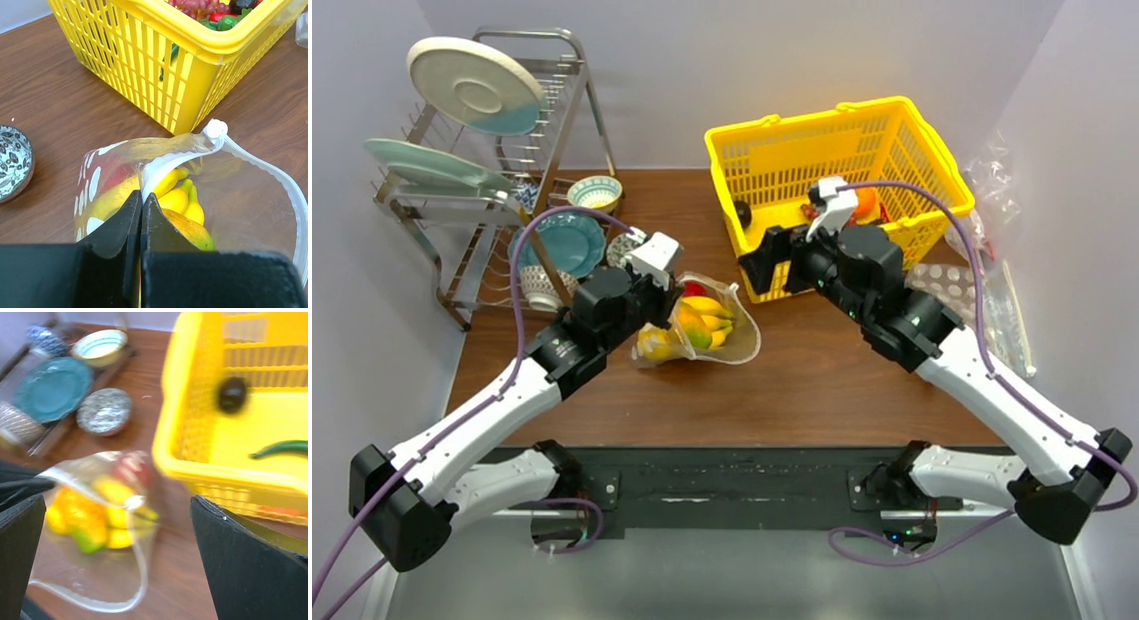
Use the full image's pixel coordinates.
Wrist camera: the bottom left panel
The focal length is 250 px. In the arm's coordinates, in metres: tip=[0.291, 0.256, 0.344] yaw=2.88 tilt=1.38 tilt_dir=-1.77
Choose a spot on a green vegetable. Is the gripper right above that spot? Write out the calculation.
Green vegetable: pixel (286, 448)
Where the gripper would land: (178, 568)
Gap right in the image ≈ 0.203 m
Gap up in the image ≈ 0.175 m
Image right, in the arm's axes = (cos(yaw), sin(yaw)) = (cos(2.88), sin(2.88)) = (-0.966, 0.259)
Image up, in the arm's axes = (-sin(yaw), cos(yaw)) = (-0.259, -0.966)
Move = gap right × image right + gap up × image up = 0.203 × (-0.966, 0.259) + 0.175 × (-0.259, -0.966) = (-0.241, -0.116) m
Target = tip + move = (0.291, 0.256) + (-0.241, -0.116) = (0.050, 0.140) m
Distance to move = √((-0.241)² + (-0.116)²) = 0.267 m
Lined up (within 0.02 m)? 0.267 ≥ 0.02, so no
